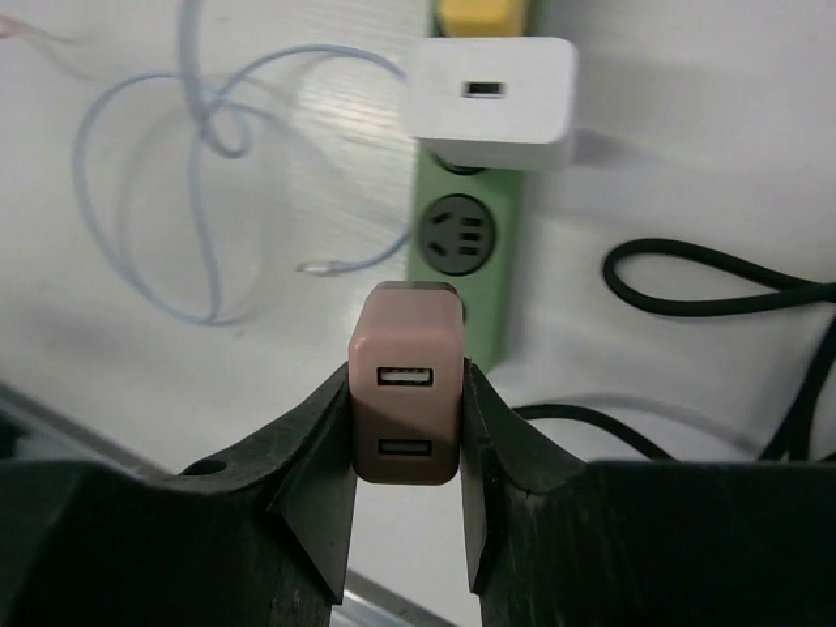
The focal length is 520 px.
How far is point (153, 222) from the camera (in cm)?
31.9
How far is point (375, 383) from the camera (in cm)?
11.4
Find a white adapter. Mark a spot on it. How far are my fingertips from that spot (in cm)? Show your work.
Where the fingertips would meet: at (409, 374), depth ≈ 14.9 cm
White adapter: at (489, 103), depth ≈ 15.9 cm
Ahead = object depth − fingertip depth = 15.9 − 14.9 = 1.0 cm
Right of the fingertips ≈ 2.4 cm
Down from the fingertips ≈ -8.3 cm
Total distance = √(ahead² + right² + down²) = √(1.0² + 2.4² + (-8.3)²) = 8.7 cm
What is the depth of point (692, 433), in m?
0.235
